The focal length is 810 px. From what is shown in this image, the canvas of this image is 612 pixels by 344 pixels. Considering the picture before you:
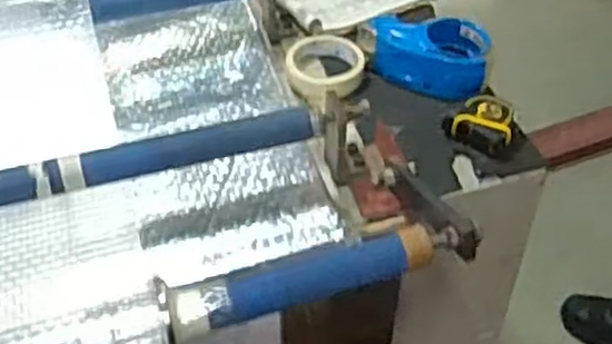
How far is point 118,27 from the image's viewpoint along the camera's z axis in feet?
3.491

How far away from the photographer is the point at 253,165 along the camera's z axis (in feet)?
2.879

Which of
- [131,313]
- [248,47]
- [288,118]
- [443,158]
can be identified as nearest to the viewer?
[131,313]

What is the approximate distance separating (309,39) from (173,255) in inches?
14.23

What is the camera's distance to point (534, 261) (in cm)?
193.9

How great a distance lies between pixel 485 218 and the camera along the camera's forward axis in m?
0.925

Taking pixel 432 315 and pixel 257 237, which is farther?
pixel 432 315

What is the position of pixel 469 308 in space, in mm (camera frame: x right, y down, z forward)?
(213, 178, 1043)

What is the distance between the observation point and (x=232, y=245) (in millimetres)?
810

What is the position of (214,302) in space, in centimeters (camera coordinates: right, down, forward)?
(-7.5, 10.6, 65.6)

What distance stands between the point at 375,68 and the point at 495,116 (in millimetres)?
167

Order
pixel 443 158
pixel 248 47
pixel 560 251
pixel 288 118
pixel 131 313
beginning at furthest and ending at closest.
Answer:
1. pixel 560 251
2. pixel 248 47
3. pixel 443 158
4. pixel 288 118
5. pixel 131 313

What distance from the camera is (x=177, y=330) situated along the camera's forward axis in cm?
63.5

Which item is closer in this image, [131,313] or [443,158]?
[131,313]

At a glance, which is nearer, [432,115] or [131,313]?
[131,313]

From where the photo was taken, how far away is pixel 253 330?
0.852 metres

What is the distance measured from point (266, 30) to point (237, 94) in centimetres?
14.6

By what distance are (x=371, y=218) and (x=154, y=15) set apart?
1.445 feet

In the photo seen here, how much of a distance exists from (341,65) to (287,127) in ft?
0.733

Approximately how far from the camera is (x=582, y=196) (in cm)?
185.2

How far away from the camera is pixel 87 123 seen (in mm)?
847

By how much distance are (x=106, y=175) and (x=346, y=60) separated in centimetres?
35.6

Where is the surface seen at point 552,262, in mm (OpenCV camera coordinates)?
(593, 217, 1919)
